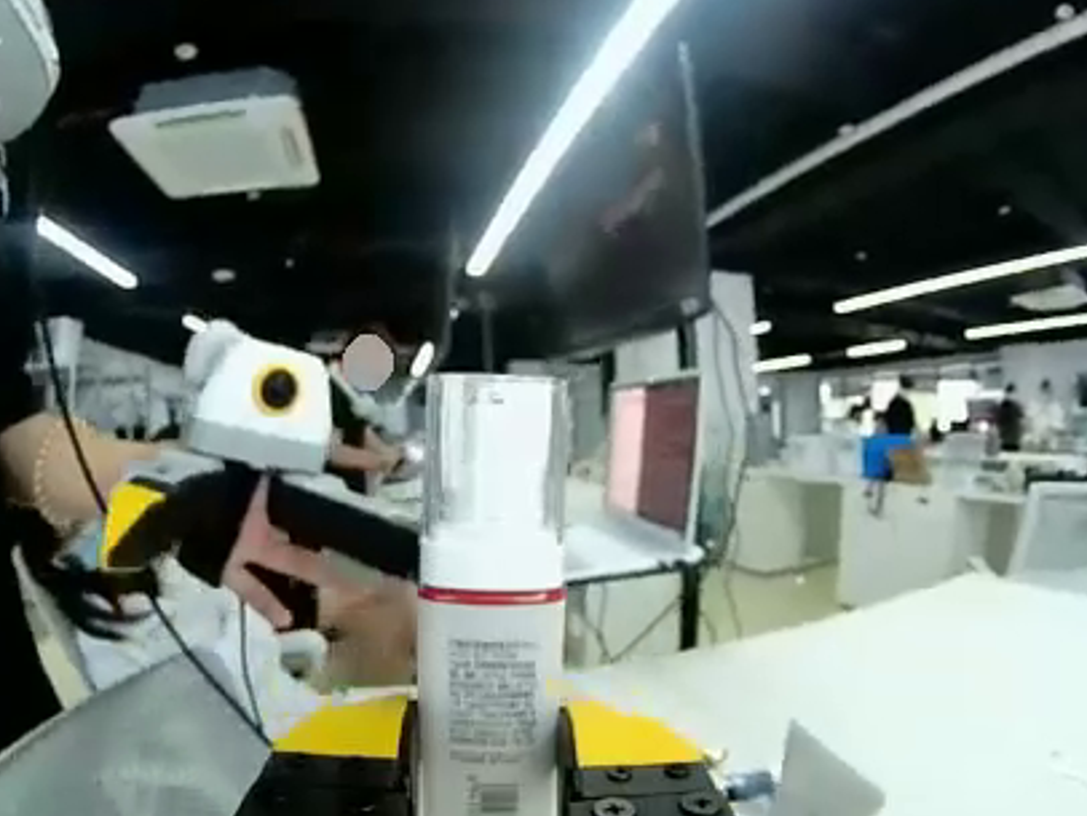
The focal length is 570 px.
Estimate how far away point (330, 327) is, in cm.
564.1
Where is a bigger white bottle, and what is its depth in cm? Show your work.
Pixel: (493, 597)
Edges: (418, 635), (560, 637)
Size in the image = sqrt((560 - 418)^2 + (637 - 635)^2) = 142 px
Real size ≈ 2.7 cm
Depth = focal length * real size / size in the image = 570 * 2.7 / 142 = 10.8 cm
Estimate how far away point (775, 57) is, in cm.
208.3
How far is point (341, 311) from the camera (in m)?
5.592
